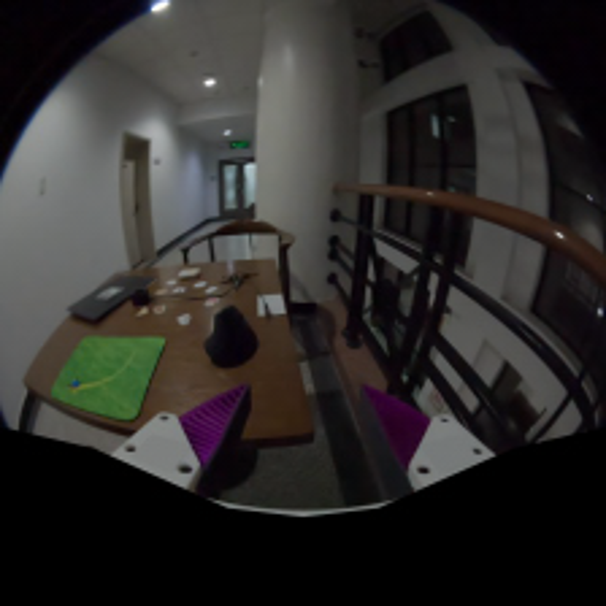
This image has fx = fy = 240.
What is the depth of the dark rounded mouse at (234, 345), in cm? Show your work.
Physical size ≈ 7.5 cm
Endpoints: (214, 325), (247, 358)
Apparent size = √((247 − 214)² + (358 − 325)²) = 47 px
Depth = focal length × physical size ÷ apparent size = 240 × 7.5 ÷ 47 = 38.3 cm
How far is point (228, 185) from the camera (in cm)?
603.4
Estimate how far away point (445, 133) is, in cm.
292.5
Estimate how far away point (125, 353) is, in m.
0.351
